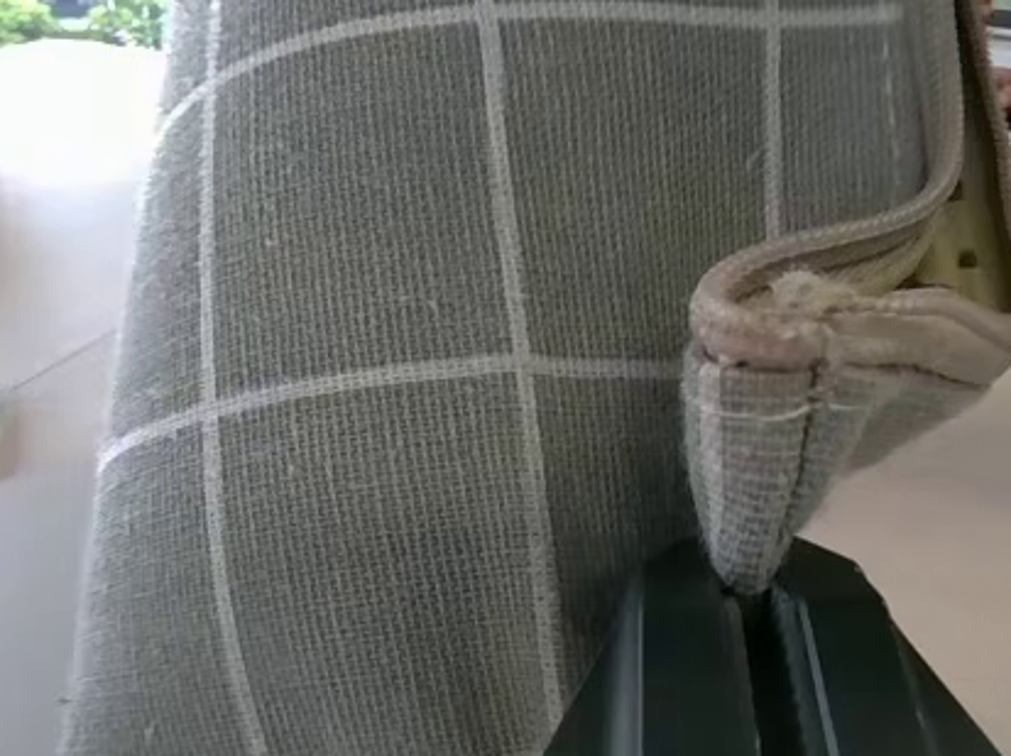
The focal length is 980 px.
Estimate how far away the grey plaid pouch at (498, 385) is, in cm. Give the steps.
Physical size ≈ 8.7 cm
Edge pixels: (116, 385), (985, 385)
Size in the image = 985 - 116 = 869 px
Depth = focal length · physical size / size in the image = 980 · 8.7 / 869 = 9.8 cm
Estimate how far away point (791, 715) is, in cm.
6.7
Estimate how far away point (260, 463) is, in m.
0.092
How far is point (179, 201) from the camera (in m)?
0.100
